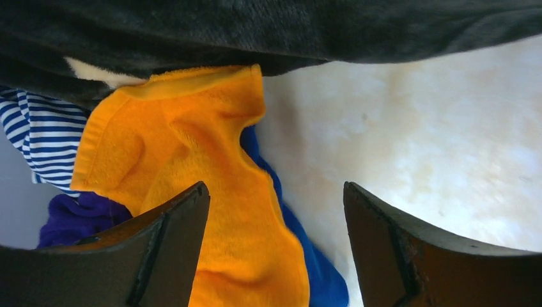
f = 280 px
Quick one: fingertip distance to the half-rolled orange terry towel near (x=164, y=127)?

158 mm

